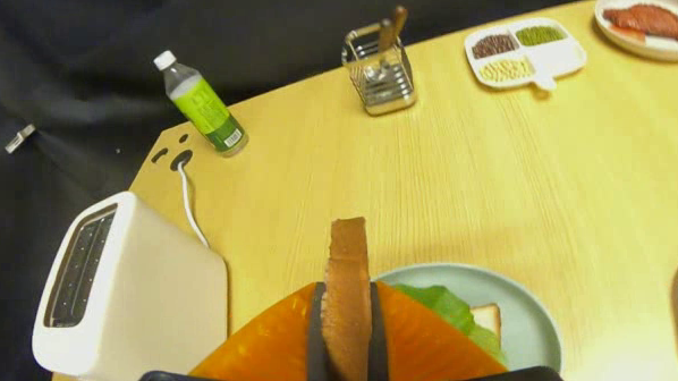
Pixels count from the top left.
Question: For a narrow frame that holds only half the photo, left or right, which half should go in so the green-labelled bottle at (202, 104) is included?
a: right
b: left
Answer: b

Question: Would a camera move just long enough to touch the white toaster be too short to touch the green-labelled bottle at (202, 104)?
a: yes
b: no
Answer: a

